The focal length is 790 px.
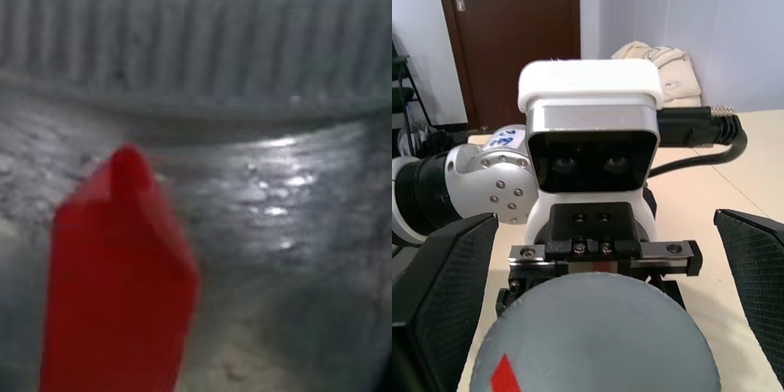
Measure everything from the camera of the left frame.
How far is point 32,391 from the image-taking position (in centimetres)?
6.1

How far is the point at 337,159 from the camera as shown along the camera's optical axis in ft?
0.189

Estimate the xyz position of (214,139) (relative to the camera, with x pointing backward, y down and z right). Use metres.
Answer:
(-0.054, -0.004, 0.001)

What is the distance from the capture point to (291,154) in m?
0.056

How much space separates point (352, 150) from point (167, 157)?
0.013 meters

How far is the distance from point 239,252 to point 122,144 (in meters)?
0.011

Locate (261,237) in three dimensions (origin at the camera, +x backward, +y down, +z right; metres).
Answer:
(-0.057, 0.003, 0.004)

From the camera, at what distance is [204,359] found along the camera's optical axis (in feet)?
0.194

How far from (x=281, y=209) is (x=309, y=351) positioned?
0.012 metres

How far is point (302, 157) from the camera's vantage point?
5.6cm

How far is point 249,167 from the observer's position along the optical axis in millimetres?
55

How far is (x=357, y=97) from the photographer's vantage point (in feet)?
0.179

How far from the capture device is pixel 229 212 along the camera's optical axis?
0.056 m

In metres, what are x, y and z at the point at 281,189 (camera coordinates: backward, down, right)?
(-0.056, -0.001, 0.006)

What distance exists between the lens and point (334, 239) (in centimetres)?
5.9
